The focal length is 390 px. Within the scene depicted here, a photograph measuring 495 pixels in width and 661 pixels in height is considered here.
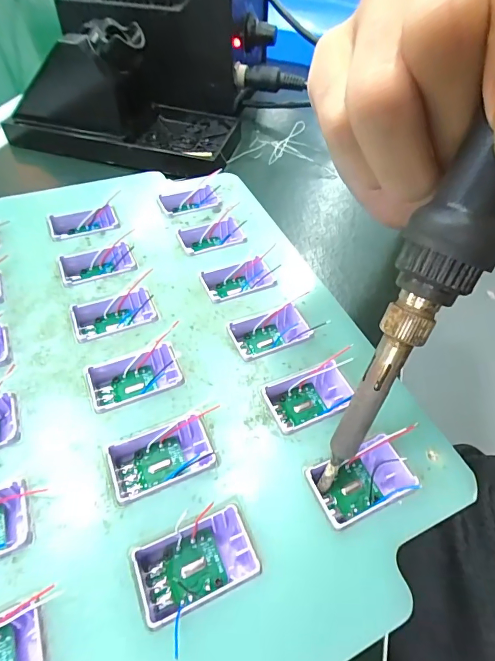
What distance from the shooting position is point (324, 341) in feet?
0.513

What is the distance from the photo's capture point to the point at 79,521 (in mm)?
112

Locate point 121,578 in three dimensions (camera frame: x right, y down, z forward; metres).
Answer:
(-0.033, 0.065, 0.103)

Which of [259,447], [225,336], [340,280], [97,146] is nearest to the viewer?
[259,447]

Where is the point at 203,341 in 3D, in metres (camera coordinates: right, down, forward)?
(-0.017, 0.004, 0.154)

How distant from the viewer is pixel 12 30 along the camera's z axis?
94.5cm

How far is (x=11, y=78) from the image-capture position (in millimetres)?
1095

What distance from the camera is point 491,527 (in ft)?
0.965

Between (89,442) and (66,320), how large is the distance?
0.054m

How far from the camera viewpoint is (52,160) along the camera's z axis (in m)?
0.290

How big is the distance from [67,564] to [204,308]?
98 mm

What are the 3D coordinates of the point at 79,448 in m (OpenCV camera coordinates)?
(-0.053, 0.037, 0.124)

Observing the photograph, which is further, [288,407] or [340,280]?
[340,280]

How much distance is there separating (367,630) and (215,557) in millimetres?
44

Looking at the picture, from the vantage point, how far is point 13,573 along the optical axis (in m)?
0.102

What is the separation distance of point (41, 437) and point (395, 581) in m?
0.113

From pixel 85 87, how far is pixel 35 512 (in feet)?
0.904

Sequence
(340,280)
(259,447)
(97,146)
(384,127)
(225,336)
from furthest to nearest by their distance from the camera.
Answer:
(97,146)
(340,280)
(225,336)
(259,447)
(384,127)

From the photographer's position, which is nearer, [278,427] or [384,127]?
[384,127]

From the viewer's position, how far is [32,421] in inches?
5.09

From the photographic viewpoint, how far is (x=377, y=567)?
108mm

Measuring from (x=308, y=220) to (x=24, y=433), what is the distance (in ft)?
0.646

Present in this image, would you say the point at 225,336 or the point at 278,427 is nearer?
the point at 278,427
